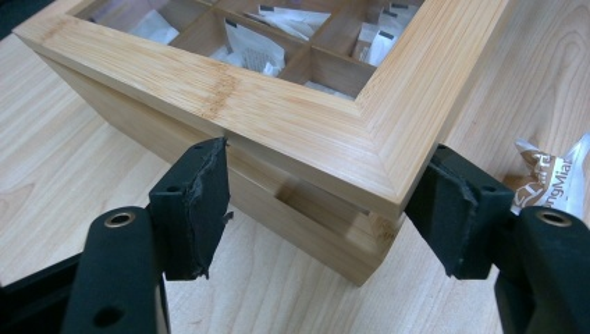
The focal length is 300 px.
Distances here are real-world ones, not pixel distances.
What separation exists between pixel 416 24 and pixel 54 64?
204 mm

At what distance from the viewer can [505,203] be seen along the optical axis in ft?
0.230

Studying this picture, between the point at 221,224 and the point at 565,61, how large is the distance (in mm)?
290

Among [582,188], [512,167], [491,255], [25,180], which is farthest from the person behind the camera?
[25,180]

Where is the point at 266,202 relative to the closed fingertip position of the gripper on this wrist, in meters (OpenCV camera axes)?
(-0.022, 0.009, 0.018)

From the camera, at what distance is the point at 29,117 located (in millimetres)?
256

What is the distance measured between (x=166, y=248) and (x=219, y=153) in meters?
0.032

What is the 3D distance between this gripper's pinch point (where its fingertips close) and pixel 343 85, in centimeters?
7.5

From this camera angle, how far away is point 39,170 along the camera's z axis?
0.229 metres

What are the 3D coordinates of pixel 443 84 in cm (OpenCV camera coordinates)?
(4.5, -2.4, 8.9)

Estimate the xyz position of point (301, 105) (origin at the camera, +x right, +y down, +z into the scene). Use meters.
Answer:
(0.002, -0.019, 0.096)

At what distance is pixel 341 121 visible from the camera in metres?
0.090

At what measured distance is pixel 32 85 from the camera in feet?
0.902

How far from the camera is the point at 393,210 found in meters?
0.077

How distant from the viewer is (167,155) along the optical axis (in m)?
0.202

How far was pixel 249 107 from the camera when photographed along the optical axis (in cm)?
10.0

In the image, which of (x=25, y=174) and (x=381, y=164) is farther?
(x=25, y=174)

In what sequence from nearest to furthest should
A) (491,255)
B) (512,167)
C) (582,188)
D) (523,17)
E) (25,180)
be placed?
(491,255) < (582,188) < (512,167) < (25,180) < (523,17)

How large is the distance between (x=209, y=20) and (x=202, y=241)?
0.150 metres

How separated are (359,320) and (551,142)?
0.575ft

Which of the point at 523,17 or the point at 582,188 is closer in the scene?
the point at 582,188

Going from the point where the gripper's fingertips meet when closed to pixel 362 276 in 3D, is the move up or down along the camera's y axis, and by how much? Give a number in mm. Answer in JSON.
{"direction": "down", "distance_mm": 45}

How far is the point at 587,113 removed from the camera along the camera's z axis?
0.210 metres

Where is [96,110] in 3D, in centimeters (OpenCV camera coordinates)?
(-15.3, -4.3, 23.3)

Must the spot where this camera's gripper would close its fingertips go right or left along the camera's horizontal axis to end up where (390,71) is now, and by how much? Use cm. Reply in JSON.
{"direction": "right", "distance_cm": 2.0}

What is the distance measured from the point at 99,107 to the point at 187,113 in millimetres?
150
